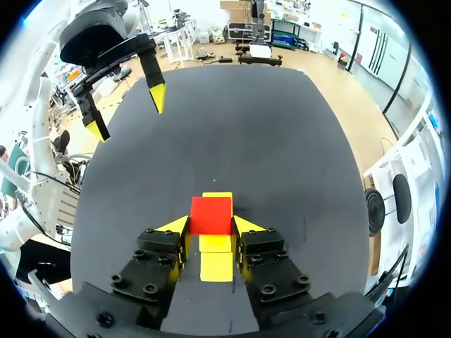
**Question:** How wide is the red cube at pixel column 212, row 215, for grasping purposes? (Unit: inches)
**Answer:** around 1.3 inches

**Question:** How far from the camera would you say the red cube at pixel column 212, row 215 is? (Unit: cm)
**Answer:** around 11.2 centimeters

